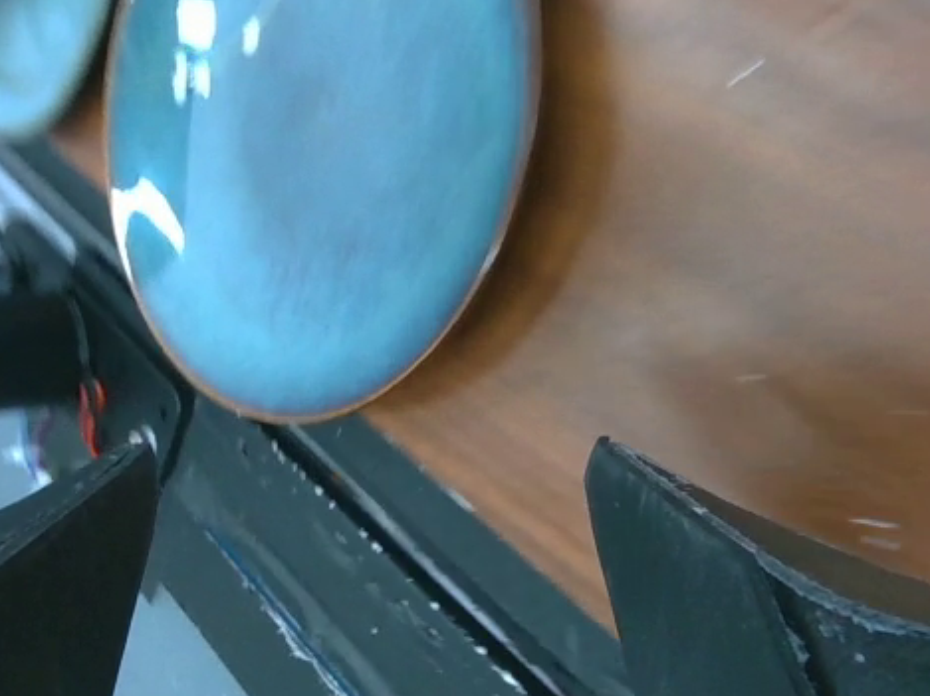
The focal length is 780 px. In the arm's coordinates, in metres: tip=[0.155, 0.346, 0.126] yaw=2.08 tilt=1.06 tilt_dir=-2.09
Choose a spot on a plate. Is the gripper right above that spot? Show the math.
Plate: pixel (324, 74)
Where the gripper would land: (620, 418)
Error right in the picture ≈ -0.106 m
Error up in the picture ≈ 0.120 m
Picture right, in the arm's axes = (cos(yaw), sin(yaw)) = (cos(2.08), sin(2.08)) = (-0.487, 0.873)
Picture up, in the arm's axes = (-sin(yaw), cos(yaw)) = (-0.873, -0.487)
Move = error right * picture right + error up * picture up = -0.106 * (-0.487, 0.873) + 0.120 * (-0.873, -0.487) = (-0.053, -0.151) m
Target = tip + move = (0.155, 0.346) + (-0.053, -0.151) = (0.102, 0.195) m
Distance to move = sqrt((-0.053)^2 + (-0.151)^2) = 0.160 m
Lined up (within 0.02 m)? 0.160 >= 0.02, so no
